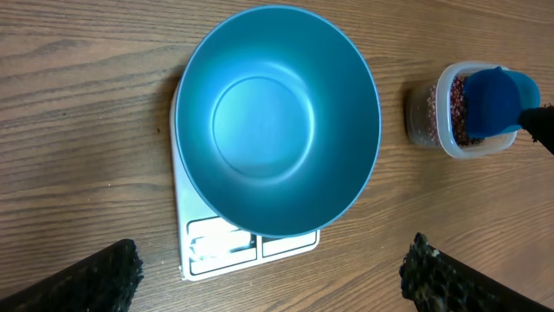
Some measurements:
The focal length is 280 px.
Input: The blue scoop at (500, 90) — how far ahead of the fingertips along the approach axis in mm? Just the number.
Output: 269
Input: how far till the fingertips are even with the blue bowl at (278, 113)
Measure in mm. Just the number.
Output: 191
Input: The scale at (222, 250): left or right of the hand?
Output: left
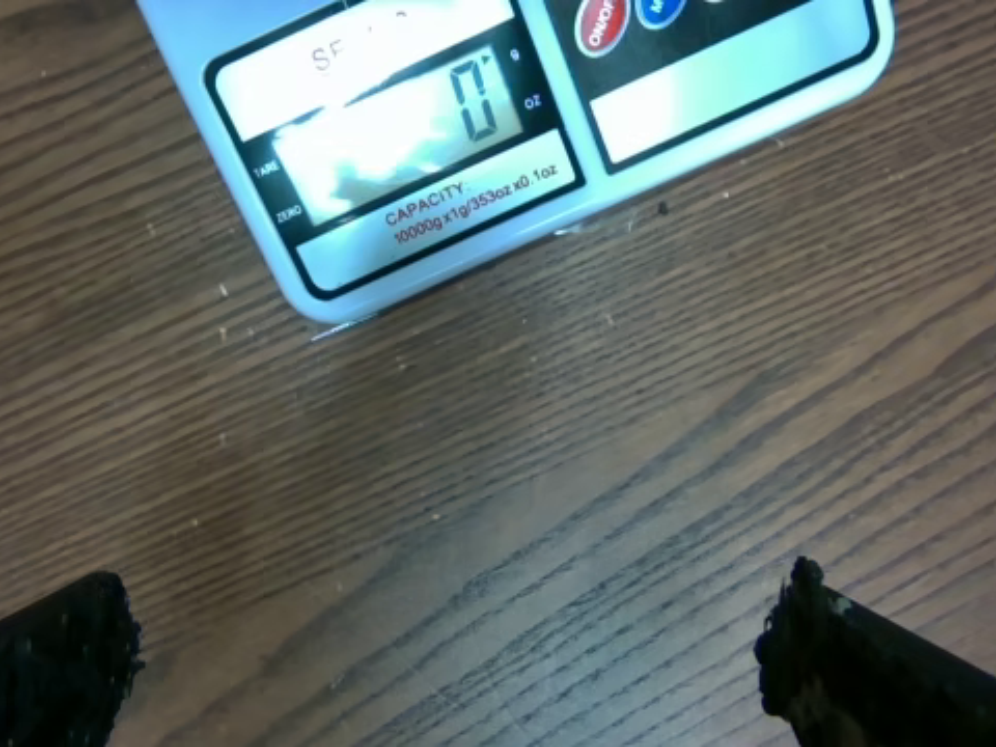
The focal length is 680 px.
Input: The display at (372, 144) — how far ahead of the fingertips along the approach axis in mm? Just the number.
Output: 85
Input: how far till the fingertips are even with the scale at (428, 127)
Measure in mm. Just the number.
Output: 87
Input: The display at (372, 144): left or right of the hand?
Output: left
